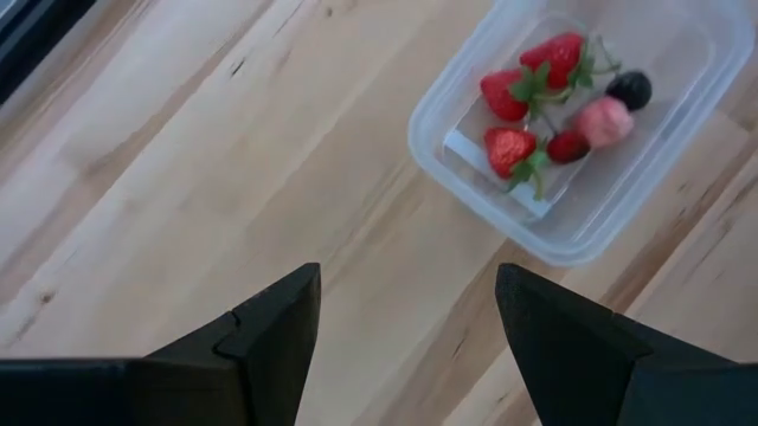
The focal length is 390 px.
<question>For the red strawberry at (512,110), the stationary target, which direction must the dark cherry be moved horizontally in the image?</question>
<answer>left</answer>
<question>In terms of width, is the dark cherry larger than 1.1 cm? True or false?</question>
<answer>true</answer>
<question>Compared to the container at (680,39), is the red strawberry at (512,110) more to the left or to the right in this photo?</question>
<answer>left</answer>
